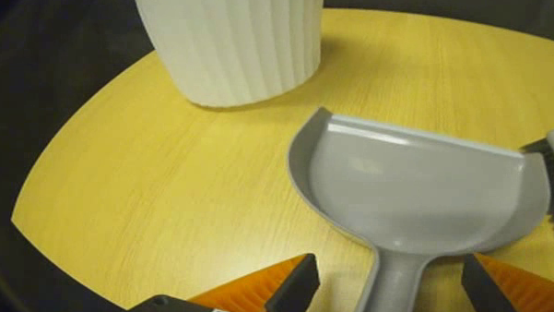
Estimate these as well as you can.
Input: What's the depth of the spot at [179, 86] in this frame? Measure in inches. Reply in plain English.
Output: The spot at [179, 86] has a depth from the camera of 11.6 inches.
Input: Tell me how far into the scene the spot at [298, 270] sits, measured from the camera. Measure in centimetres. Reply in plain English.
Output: In this image, the depth of the spot at [298, 270] is roughly 12.8 centimetres.
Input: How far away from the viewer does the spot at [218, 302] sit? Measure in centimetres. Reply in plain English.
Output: Looking through the camera, the spot at [218, 302] is about 10.3 centimetres away.
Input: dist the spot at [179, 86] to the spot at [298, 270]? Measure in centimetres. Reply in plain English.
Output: Straight-line distance, the spot at [179, 86] to the spot at [298, 270]: 24.8 centimetres.
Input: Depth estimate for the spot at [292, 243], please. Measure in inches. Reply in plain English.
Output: The camera sees the spot at [292, 243] at a depth of 7.4 inches.
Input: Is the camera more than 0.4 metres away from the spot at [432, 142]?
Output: no
